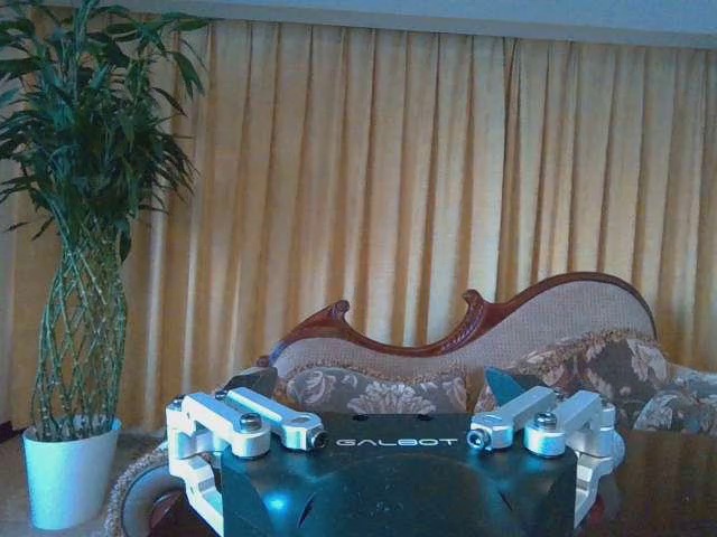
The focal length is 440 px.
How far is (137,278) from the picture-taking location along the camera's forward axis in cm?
240.4

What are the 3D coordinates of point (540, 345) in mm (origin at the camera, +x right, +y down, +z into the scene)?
(738, 295, 1805)

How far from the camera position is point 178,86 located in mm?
2381

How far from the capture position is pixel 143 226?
94.38 inches

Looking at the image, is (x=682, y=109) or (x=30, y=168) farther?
(x=682, y=109)

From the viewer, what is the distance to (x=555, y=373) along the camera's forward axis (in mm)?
1616

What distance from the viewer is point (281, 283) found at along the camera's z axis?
242.4cm

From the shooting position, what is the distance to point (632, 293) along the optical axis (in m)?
1.884

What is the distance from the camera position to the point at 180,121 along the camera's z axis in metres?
2.394

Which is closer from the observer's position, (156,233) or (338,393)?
(338,393)

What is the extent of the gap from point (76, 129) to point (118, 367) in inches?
37.40

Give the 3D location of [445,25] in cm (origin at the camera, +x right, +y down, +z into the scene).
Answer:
(44.5, -131.0, 231.2)

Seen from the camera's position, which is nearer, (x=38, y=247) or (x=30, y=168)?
(x=30, y=168)

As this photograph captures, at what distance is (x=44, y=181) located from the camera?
1616 mm

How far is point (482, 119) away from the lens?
7.885ft

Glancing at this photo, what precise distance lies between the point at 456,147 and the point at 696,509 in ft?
7.080

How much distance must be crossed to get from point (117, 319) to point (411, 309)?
1.426m

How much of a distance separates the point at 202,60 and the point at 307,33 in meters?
0.592

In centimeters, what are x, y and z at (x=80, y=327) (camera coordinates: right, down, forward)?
(-111.2, 21.4, 173.3)

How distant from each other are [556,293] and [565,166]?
944 mm

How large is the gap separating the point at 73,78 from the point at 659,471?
2.055 m
